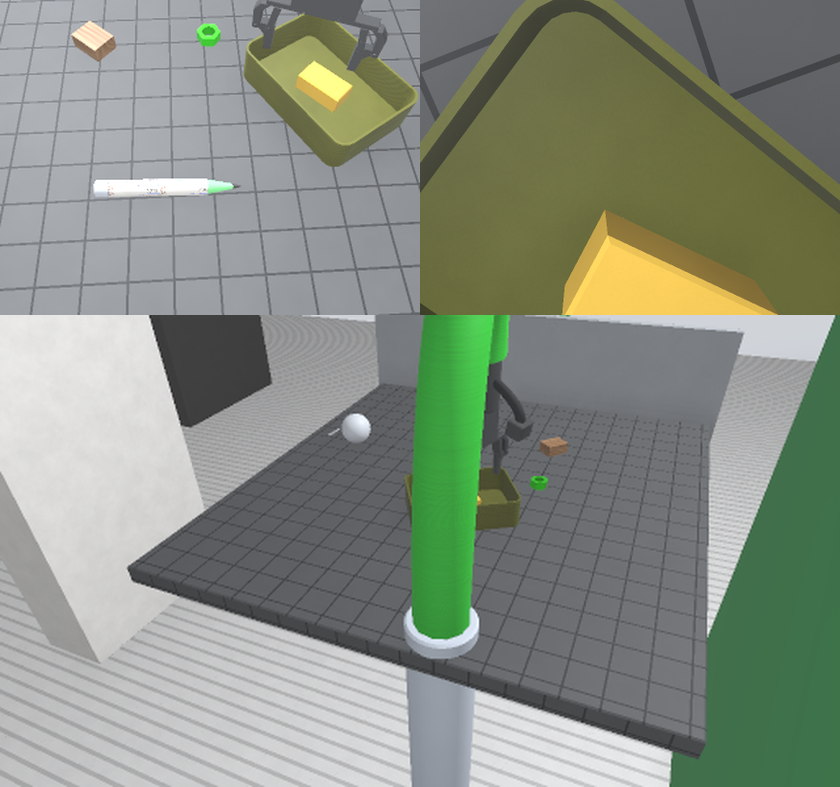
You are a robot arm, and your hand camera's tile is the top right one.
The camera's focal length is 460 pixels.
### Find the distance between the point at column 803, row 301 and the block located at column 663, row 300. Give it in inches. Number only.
2.3

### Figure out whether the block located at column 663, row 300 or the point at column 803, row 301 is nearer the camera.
block located at column 663, row 300

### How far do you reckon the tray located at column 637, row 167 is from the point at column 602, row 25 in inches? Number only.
1.8

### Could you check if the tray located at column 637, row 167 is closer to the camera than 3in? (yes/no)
No.

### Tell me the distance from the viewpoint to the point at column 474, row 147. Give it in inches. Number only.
5.5

